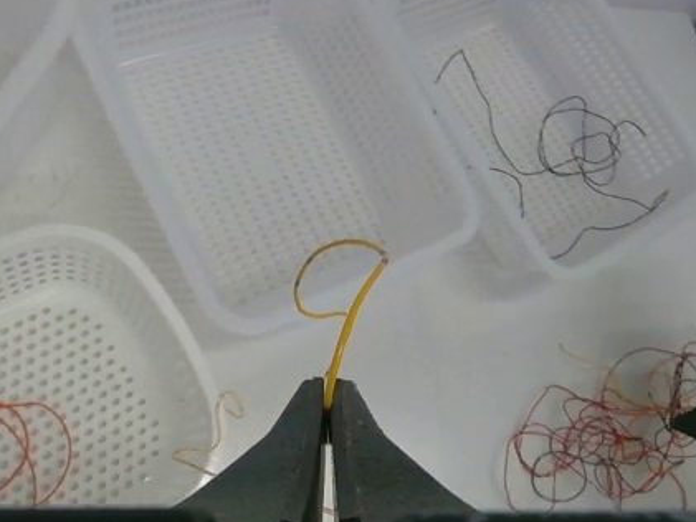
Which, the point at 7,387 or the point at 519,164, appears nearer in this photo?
the point at 7,387

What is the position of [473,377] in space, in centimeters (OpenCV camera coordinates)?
(12.2, 11.7, 64.0)

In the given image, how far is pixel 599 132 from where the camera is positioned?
30.44 inches

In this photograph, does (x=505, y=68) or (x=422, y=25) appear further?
(x=505, y=68)

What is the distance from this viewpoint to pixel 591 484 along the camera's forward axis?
0.633 m

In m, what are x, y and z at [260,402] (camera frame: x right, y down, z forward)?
(-0.081, 0.127, 0.569)

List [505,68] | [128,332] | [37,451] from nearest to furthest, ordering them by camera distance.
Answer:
1. [37,451]
2. [128,332]
3. [505,68]

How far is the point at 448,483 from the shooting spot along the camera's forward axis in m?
0.592

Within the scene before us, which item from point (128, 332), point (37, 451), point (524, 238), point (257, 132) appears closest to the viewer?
point (37, 451)

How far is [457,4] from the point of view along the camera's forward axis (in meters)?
0.743

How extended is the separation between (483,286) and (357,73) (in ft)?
0.821

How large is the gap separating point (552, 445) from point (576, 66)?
43.6 centimetres

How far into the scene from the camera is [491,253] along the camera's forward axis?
697 millimetres

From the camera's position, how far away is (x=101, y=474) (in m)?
0.503

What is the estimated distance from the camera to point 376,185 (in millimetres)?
666

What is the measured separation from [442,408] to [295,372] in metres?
0.148

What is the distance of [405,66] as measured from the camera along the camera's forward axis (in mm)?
612

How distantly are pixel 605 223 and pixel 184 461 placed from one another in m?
0.529

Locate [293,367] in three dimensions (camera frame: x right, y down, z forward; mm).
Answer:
(-53, 99, 589)

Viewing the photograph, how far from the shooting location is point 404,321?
0.640m

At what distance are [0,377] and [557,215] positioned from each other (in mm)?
584

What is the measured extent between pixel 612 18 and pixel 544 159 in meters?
0.165
